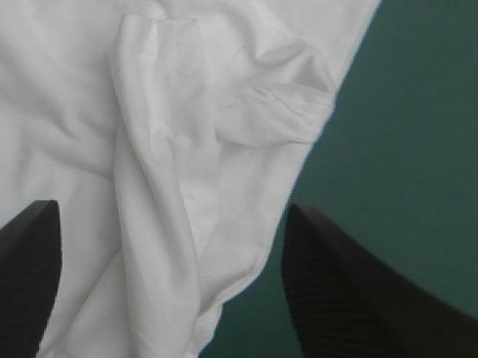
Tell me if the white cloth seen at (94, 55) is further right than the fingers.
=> No
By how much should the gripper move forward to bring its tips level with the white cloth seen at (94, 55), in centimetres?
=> ~16.5 centimetres
